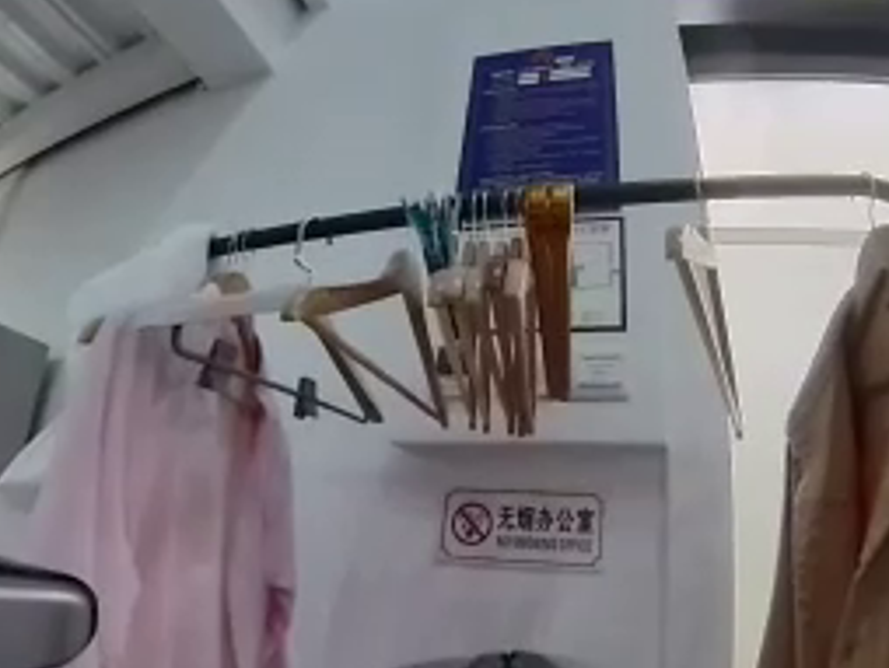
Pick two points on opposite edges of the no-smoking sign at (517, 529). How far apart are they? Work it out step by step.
Real size: about 25.5 cm
Edges: (439, 527), (603, 532)
Apparent size = sqrt((603 - 439)^2 + (532 - 527)^2) = 164 px
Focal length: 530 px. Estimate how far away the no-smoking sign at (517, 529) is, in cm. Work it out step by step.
Depth = focal length * real size / apparent size = 530 * 25.5 / 164 = 82.4 cm
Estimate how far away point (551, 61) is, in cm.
103.6
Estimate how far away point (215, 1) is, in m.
1.105
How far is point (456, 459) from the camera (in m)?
0.846
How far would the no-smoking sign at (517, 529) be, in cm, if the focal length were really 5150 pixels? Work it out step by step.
Depth = focal length * real size / apparent size = 5150 * 25.5 / 164 = 800.8 cm
